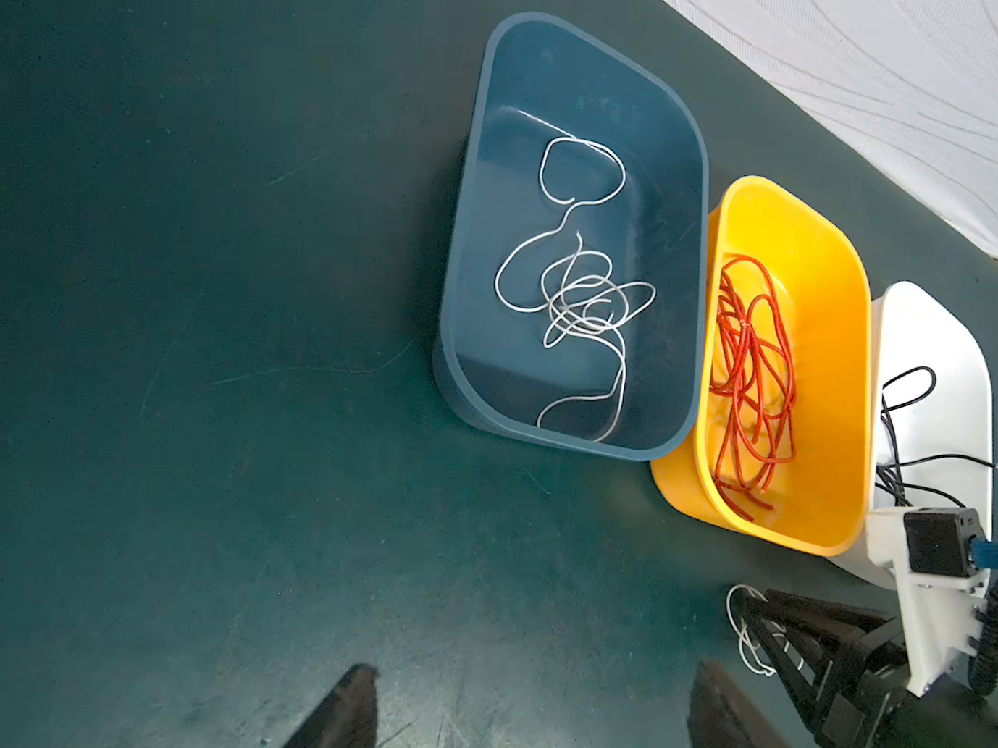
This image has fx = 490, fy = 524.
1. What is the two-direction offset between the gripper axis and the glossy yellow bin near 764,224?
The gripper should go 18.5 centimeters to the right and 4.4 centimeters up.
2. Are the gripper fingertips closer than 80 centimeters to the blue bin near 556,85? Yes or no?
yes
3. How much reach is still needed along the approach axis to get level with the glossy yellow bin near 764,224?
Around 34.9 centimeters forward.
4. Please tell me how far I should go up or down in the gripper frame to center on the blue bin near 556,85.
For the arm to point straight at the blue bin near 556,85, its up/down shift in the gripper frame is 12.9 centimeters up.
